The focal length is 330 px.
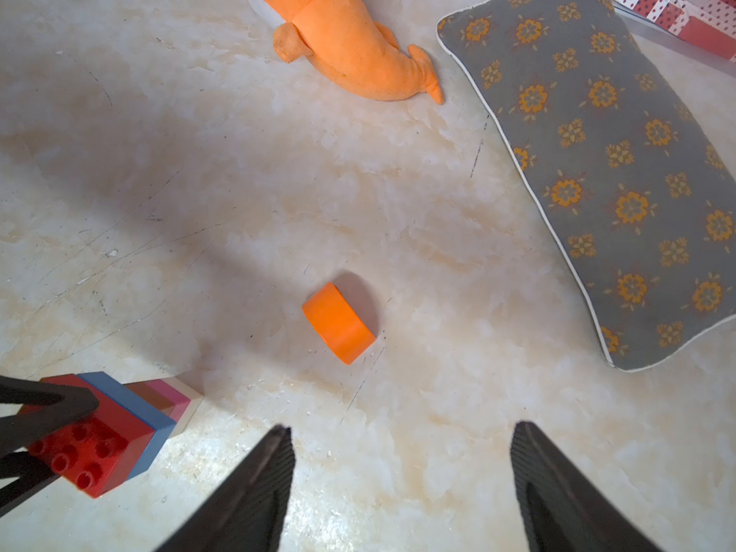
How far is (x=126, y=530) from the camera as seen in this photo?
27.9 centimetres

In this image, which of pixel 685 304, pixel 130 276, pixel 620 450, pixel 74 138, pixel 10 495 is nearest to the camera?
pixel 10 495

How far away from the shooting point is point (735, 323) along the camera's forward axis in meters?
0.275

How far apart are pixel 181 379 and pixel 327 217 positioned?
181 mm

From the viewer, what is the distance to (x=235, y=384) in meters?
0.295

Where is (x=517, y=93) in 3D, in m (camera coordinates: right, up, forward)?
(0.139, 0.158, 0.287)

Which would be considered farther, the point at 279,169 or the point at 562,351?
the point at 279,169

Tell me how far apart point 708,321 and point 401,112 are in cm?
32.6

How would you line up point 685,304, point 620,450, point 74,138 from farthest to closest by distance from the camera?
point 74,138, point 620,450, point 685,304

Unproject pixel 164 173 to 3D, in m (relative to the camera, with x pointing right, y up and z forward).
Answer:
(-0.196, 0.094, 0.338)

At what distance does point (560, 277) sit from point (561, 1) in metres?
0.244

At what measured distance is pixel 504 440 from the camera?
273mm

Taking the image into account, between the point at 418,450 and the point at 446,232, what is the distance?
18.3 centimetres

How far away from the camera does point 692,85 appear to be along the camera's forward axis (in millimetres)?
325

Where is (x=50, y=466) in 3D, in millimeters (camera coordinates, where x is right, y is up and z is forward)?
(-166, -93, 192)

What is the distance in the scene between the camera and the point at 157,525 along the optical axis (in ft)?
0.911

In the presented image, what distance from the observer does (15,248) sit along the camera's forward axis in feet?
1.084

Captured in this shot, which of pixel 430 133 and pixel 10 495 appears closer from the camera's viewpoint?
pixel 10 495

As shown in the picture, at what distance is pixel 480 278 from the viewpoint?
30.0 centimetres

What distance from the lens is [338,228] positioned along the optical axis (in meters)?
0.317

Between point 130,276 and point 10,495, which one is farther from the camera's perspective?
point 130,276

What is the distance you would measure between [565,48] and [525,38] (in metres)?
0.037

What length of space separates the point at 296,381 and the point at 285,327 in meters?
0.045
